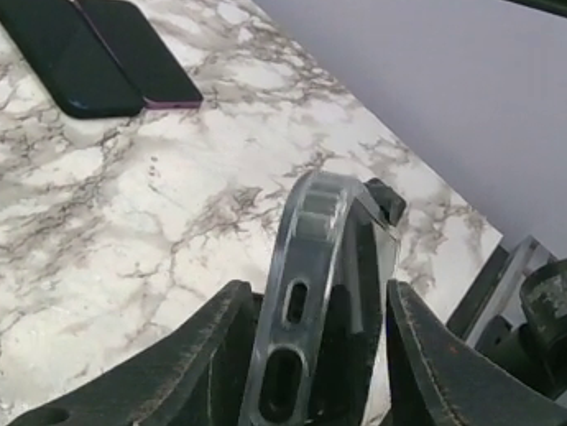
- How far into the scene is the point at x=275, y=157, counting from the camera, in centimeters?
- about 64 cm
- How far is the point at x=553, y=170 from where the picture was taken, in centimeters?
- about 77 cm
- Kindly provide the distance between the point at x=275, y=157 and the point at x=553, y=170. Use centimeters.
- about 36 cm
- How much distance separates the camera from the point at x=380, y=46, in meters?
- about 0.83 m
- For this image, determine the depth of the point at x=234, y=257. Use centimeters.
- about 51 cm
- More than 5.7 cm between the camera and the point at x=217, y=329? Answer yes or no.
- yes
